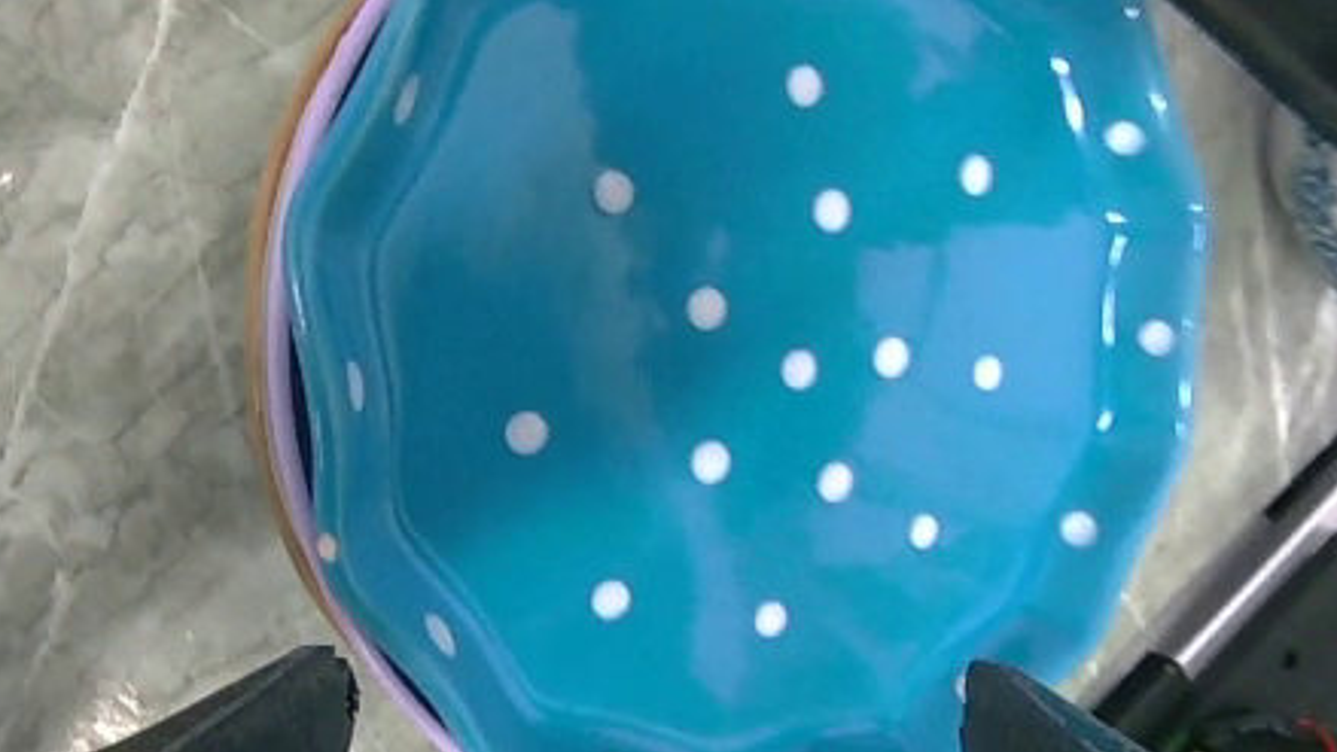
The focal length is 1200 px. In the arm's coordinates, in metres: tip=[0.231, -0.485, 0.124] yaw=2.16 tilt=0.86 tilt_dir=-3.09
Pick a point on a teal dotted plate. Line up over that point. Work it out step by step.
Teal dotted plate: at (738, 321)
Going straight down, the gripper lands at: (464, 578)
Gap right in the image ≈ 0.054 m
Gap up in the image ≈ 0.045 m
Image right, in the arm's axes = (cos(yaw), sin(yaw)) = (cos(2.16), sin(2.16)) = (-0.556, 0.831)
Image up, in the arm's axes = (-sin(yaw), cos(yaw)) = (-0.831, -0.556)
Move = gap right * image right + gap up * image up = 0.054 * (-0.556, 0.831) + 0.045 * (-0.831, -0.556) = (-0.067, 0.020) m
Target = tip + move = (0.231, -0.485) + (-0.067, 0.020) = (0.164, -0.465) m
Distance to move = sqrt((-0.067)^2 + 0.020^2) = 0.070 m
Lined up to begin with (within 0.02 m)? 0.070 >= 0.02, so no
